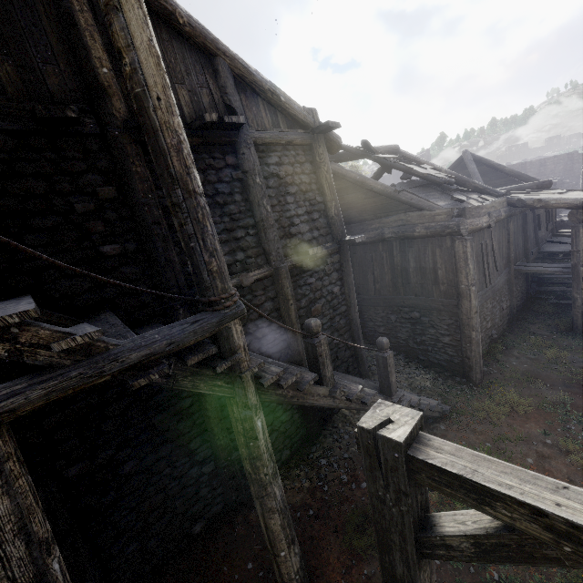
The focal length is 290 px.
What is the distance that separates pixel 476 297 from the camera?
29.1 feet

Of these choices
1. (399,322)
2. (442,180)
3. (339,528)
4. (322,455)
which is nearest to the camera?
(339,528)

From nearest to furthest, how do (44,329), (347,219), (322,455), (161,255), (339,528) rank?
1. (44,329)
2. (161,255)
3. (339,528)
4. (322,455)
5. (347,219)

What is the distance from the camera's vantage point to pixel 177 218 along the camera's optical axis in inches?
128

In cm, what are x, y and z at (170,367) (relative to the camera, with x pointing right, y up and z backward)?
(-130, -82, -315)

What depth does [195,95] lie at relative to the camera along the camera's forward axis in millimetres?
5535

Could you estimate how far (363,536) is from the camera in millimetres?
5359

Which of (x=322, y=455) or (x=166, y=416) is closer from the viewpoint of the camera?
(x=166, y=416)

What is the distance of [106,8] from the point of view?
2783mm

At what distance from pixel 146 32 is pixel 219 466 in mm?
6895

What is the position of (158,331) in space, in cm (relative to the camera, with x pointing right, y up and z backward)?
(-140, -42, -308)

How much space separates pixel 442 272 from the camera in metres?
9.34

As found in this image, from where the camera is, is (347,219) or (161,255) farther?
(347,219)

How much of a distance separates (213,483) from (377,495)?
5.32 metres

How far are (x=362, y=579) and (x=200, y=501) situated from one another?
3.21 meters

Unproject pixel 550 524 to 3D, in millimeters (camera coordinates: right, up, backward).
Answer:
(1092, -981, -1229)

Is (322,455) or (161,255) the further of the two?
(322,455)

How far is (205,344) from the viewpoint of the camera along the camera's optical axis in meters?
3.49

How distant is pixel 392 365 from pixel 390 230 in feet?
18.7

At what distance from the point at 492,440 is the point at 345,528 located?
14.4ft

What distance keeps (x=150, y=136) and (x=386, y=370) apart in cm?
574

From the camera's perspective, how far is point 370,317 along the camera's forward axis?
11.8 m

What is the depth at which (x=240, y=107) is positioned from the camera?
602cm
